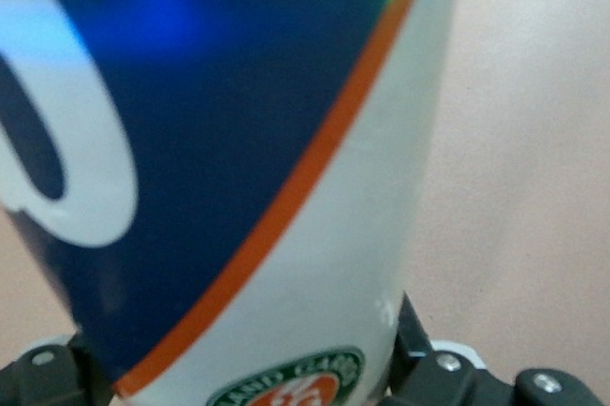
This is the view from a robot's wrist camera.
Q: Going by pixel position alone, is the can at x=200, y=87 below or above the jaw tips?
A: above
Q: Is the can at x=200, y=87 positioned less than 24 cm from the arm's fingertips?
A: yes
